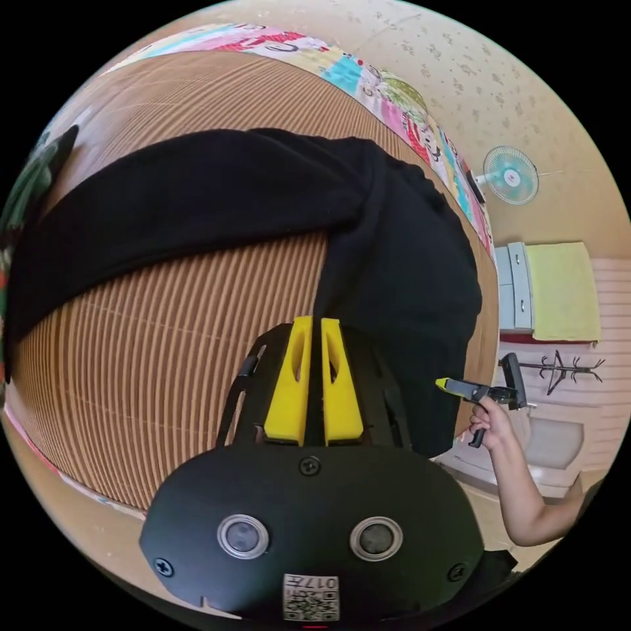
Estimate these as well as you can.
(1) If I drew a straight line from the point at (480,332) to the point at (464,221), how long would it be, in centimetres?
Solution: Approx. 47.5 centimetres.
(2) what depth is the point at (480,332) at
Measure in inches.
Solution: Approx. 23.4 inches.
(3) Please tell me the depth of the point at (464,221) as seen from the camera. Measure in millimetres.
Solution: Approx. 569 millimetres.
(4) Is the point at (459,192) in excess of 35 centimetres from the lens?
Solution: Yes.
